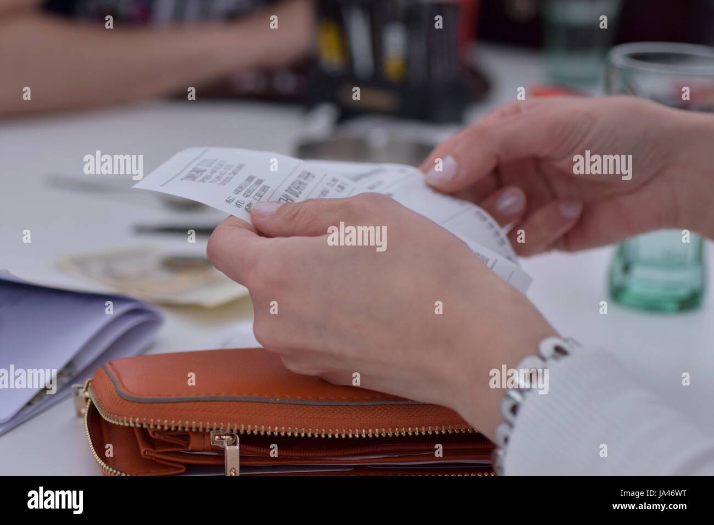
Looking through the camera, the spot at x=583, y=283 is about 67.3 cm away.
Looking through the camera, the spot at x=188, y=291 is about 62.5 cm away.
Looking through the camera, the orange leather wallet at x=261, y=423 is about 45.7 cm away.
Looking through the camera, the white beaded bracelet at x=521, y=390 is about 42.7 cm away.
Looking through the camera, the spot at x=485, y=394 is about 43.6 cm away.
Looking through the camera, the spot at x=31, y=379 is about 51.5 cm away.
